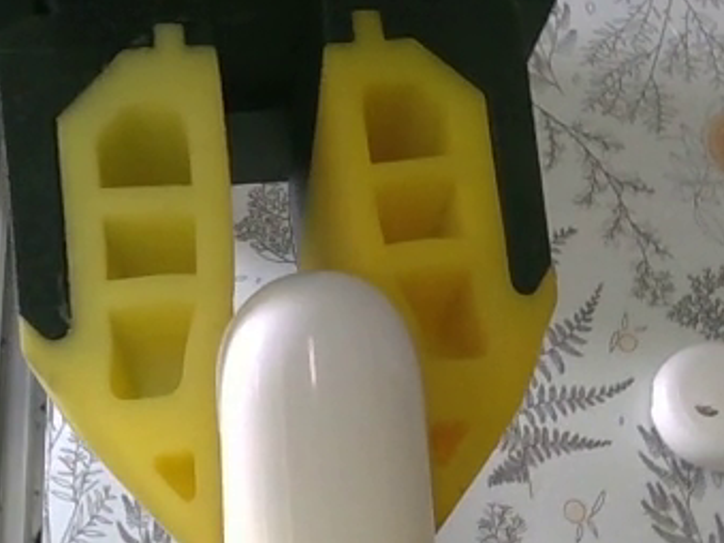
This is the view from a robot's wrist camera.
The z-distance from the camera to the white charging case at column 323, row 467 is 7.6 centimeters.
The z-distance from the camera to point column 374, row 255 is 10.2 centimeters.
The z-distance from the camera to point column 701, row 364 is 31.1 centimeters.
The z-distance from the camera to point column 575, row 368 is 33.5 centimeters.
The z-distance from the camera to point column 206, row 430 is 9.4 centimeters.
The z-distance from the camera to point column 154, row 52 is 9.9 centimeters.
